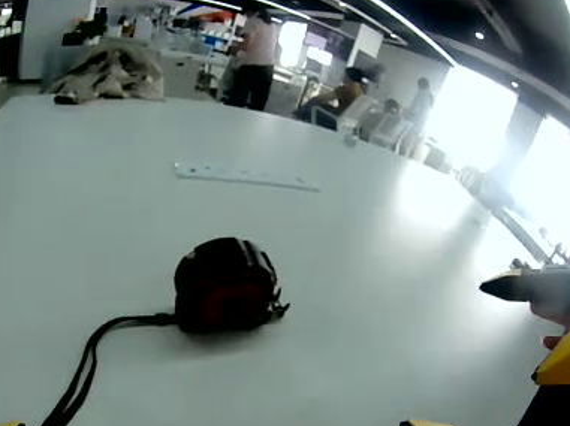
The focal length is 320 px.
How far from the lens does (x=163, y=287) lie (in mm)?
294

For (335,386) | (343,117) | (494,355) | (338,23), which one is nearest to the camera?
(335,386)

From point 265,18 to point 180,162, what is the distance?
280.3cm

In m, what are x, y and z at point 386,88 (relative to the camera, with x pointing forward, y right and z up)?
(5.633, 2.026, 2.452)

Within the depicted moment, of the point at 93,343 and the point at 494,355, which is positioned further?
the point at 494,355

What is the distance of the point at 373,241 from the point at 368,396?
12.91 inches

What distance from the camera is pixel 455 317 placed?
0.467 m

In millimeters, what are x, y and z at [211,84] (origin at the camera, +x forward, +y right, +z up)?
(3342, -762, 1492)

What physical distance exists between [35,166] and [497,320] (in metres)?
0.915

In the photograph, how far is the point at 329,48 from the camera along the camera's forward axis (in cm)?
363.5

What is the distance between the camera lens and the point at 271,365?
0.867 feet

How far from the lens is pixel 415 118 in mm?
4056

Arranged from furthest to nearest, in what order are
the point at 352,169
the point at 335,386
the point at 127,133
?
the point at 352,169, the point at 127,133, the point at 335,386

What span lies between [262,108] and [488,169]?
3419 mm

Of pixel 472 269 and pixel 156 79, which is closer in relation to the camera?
pixel 472 269

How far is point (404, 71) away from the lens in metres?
5.781

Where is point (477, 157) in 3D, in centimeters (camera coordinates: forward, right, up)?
(439.4, 312.9, 102.5)

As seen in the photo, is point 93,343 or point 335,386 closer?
point 93,343

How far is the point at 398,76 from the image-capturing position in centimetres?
586.0

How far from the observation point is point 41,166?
1.306 feet

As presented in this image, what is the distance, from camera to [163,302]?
0.279m

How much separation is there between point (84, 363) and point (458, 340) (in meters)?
0.497

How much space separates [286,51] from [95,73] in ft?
11.551
